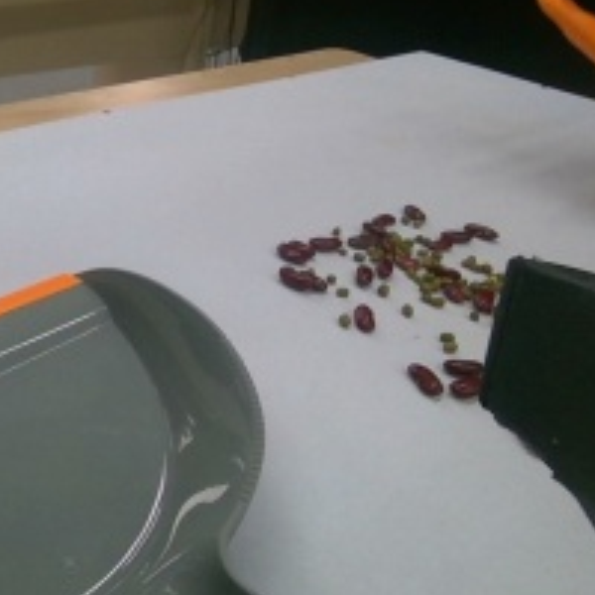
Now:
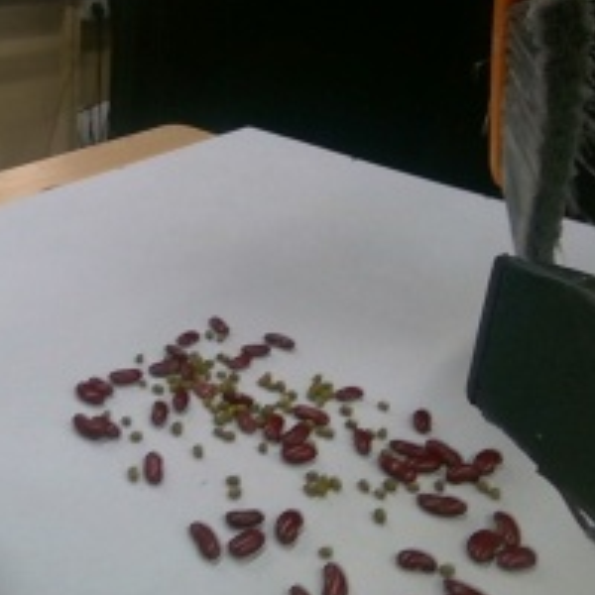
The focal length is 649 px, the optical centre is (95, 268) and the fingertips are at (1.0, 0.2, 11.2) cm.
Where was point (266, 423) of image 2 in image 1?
[474, 297]
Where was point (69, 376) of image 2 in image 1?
[269, 238]
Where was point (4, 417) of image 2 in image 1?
[210, 264]
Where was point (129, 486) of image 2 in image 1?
[341, 330]
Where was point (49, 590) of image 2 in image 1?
[276, 399]
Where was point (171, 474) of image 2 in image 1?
[382, 325]
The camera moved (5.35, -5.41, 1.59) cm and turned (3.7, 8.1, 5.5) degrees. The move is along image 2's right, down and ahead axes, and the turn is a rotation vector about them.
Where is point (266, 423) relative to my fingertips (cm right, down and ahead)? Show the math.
In image 1: (474, 297)
Lens distortion: small
With the camera's turn undone = (474, 297) rotated by (-3.7, -8.1, -5.5) degrees = (364, 306)
Shift in y = 306 - 423 = -117 px
Pixels from centre = 306 - 268 = 38 px
Depth = (focal length * move down - pixels from centre * move ahead) / shift = (649 * (-5.41) - 38 * 1.59) / (-117) = (-3511.09 - 60.42) / (-117) = -3571.51 / (-117) = 30.5 cm
Right of the camera = (x - centre x) * depth / focal length = (266 - 95) * 30.5 / 649 = 8.0 cm
Down from the camera = (y - centre y) * depth / focal length = (423 - 268) * 30.5 / 649 = 7.3 cm
From the fingertips = (right, down, depth) - fingertips = (8.0, 7.3, 30.5) - (1.0, 0.2, 11.2) = (7.0, 7.1, 19.3) cm
Is that point where the fingertips would close? no
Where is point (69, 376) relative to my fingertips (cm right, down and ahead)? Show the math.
In image 1: (269, 238)
Lens distortion: small
With the camera's turn undone = (269, 238) rotated by (-3.7, -8.1, -5.5) degrees = (172, 268)
Shift in y = 268 - 376 = -108 px
Pixels from centre = 268 - 268 = 0 px
Depth = (focal length * move down - pixels from centre * move ahead) / shift = (649 * (-5.41) - 0 * 1.59) / (-108) = (-3511.09 - 0) / (-108) = -3511.09 / (-108) = 32.5 cm
Right of the camera = (x - centre x) * depth / focal length = (69 - 95) * 32.5 / 649 = -1.3 cm
Down from the camera = (y - centre y) * depth / focal length = (376 - 268) * 32.5 / 649 = 5.4 cm
From the fingertips = (right, down, depth) - fingertips = (-1.3, 5.4, 32.5) - (1.0, 0.2, 11.2) = (-2.3, 5.2, 21.3) cm
Is that point where the fingertips would close? no
